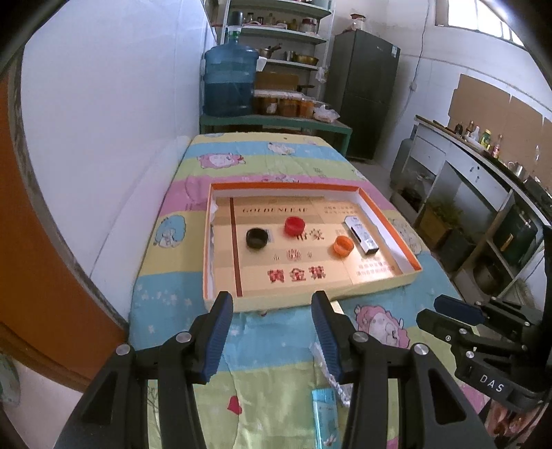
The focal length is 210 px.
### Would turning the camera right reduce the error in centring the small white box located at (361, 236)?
yes

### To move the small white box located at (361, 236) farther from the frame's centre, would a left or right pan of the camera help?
left

